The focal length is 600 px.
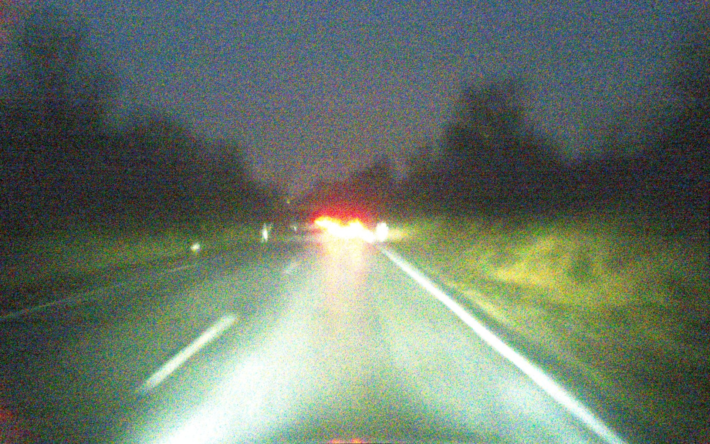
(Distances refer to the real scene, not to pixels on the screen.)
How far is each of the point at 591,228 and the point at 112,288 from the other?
1299cm

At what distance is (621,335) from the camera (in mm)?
8808

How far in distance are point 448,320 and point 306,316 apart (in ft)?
7.17

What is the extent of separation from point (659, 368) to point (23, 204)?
2192cm

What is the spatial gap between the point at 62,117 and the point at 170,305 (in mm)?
18593

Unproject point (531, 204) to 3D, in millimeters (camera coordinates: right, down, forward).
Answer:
(7422, -580, 26003)

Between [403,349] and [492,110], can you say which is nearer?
[403,349]

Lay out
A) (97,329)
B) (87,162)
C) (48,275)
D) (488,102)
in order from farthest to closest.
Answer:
(488,102), (87,162), (48,275), (97,329)

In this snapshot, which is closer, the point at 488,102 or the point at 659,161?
the point at 659,161

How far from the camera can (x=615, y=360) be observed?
22.3ft

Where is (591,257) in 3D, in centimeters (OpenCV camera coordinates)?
(606, 98, 1569)

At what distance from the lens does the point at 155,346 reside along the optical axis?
7.25m

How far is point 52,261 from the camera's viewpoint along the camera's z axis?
19272 mm

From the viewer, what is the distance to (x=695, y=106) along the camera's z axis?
13.7 m

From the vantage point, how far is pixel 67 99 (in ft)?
86.8

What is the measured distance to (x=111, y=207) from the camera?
27623mm

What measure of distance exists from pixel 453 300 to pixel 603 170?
10775 mm

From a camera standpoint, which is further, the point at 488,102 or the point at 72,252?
the point at 488,102

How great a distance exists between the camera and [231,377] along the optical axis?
19.2 feet

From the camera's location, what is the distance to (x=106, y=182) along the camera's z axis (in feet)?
89.2

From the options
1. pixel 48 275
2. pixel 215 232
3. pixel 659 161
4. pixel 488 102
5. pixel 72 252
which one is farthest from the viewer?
pixel 215 232

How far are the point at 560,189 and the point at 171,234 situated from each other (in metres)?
23.5

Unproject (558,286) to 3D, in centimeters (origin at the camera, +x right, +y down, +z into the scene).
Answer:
(484, 158, 1463)
